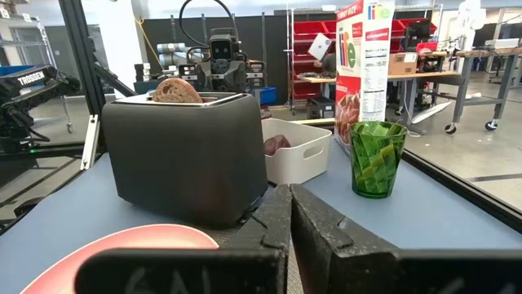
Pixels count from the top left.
Q: If this photo were flipped left-to-right, on which side would the green cup near <378, 137> appear, right or left?
A: Left.
Q: If you extend the line from the round browned bread near <174, 90> through the green cup near <378, 137> beyond the green cup near <378, 137>, does it keep heading right or left horizontally?
A: Right.
Q: If I push the round browned bread near <174, 90> from its right side, will it move toward the centre or away from the centre of the photo?
A: Away from the centre.
